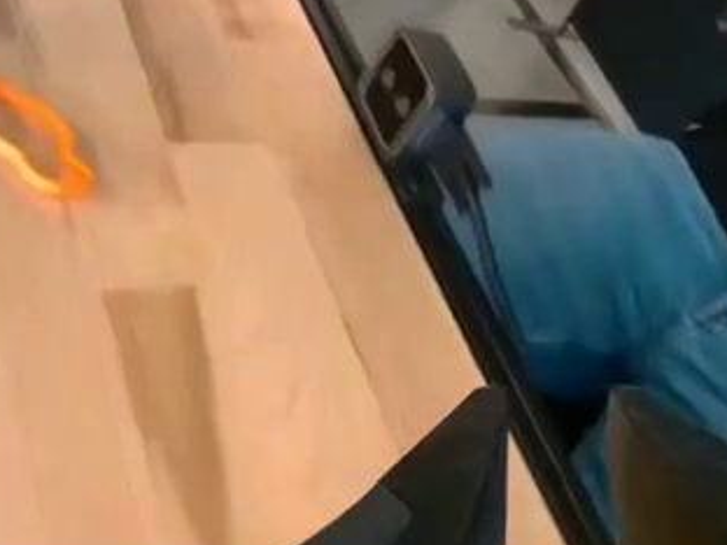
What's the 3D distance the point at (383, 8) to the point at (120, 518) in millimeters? roughly 1985mm
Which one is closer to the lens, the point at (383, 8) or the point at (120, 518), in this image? the point at (120, 518)
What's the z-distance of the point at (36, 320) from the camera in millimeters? roughly 258mm
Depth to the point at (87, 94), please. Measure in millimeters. roughly 325mm
